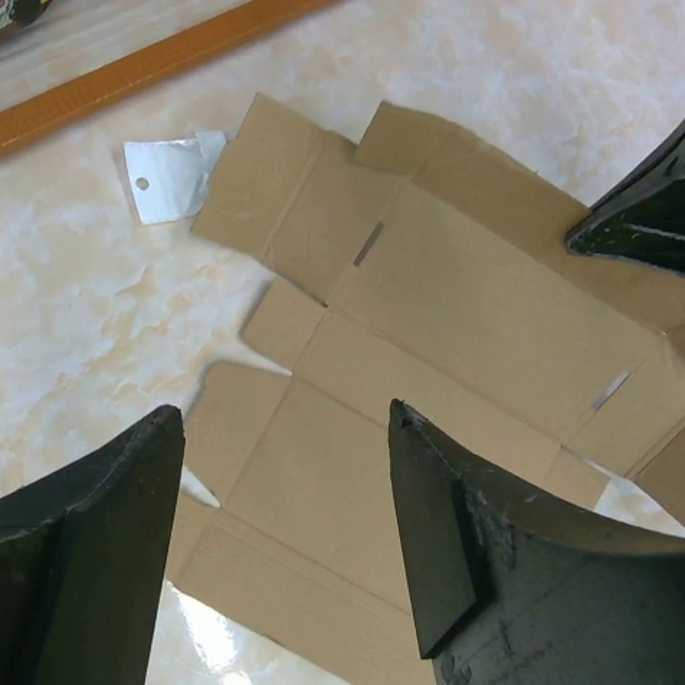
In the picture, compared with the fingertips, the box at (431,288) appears higher.
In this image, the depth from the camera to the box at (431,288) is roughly 0.346 meters.
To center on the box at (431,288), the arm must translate right.
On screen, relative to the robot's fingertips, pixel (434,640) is lower.
